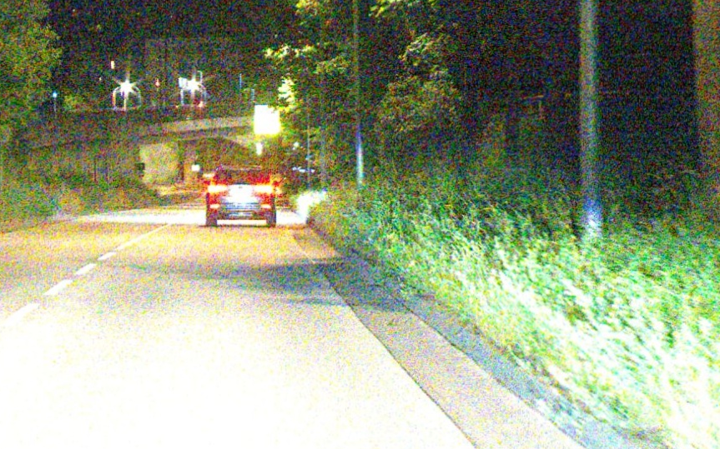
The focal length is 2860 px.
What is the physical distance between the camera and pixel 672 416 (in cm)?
1372

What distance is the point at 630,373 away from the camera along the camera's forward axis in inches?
550

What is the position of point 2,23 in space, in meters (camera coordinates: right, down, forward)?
(-9.36, -5.24, 74.41)

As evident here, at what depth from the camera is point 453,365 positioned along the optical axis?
21.3m

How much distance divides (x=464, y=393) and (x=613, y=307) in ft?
6.67

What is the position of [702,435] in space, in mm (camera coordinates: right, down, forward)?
(1496, 920, 12653)

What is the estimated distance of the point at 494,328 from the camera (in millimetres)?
22532

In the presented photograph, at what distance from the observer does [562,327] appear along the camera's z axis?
1841 cm

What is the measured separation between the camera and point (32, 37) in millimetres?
74389

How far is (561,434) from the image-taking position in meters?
15.9

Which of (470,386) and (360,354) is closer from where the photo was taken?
(470,386)

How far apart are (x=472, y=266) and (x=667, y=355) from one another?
41.9ft

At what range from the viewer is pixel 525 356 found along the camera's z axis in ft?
63.8

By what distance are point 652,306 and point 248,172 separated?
5650 cm

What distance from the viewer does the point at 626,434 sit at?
14140 mm

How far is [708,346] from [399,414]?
131 inches

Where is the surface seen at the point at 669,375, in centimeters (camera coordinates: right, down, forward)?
(149, 72, 1385)

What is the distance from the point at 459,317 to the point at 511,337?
3.46 m

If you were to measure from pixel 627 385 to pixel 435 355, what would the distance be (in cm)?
772
